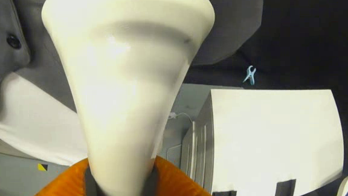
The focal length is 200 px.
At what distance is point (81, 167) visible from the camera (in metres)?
0.115

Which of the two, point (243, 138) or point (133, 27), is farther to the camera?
point (243, 138)

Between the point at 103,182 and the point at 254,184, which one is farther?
the point at 254,184

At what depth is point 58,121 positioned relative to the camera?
0.747ft

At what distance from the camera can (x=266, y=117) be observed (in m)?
0.551

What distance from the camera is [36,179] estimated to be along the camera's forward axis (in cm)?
101.5

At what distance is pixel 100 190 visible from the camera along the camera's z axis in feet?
0.331

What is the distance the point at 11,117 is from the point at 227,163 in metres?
0.491

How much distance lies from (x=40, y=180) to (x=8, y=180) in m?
0.307

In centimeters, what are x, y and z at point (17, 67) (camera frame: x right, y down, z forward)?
(-14.5, -3.1, 14.2)

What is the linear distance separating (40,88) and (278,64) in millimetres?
1162

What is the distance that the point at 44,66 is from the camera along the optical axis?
146mm

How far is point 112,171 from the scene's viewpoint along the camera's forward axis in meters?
0.100

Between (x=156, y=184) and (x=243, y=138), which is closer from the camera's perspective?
(x=156, y=184)

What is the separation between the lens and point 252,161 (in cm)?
49.7

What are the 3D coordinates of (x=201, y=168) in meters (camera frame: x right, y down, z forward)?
(0.093, 0.242, 0.560)

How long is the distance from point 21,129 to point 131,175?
253 mm

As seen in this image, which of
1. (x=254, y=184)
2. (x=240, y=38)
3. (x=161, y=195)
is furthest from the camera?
(x=254, y=184)

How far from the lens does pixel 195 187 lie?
102 mm

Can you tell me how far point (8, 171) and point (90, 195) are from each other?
154.5cm

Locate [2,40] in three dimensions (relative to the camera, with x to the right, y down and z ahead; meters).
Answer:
(-0.144, -0.055, 0.115)

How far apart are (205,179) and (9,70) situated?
0.530 meters

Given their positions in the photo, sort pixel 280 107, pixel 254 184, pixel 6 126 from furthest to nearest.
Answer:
pixel 280 107 > pixel 254 184 > pixel 6 126
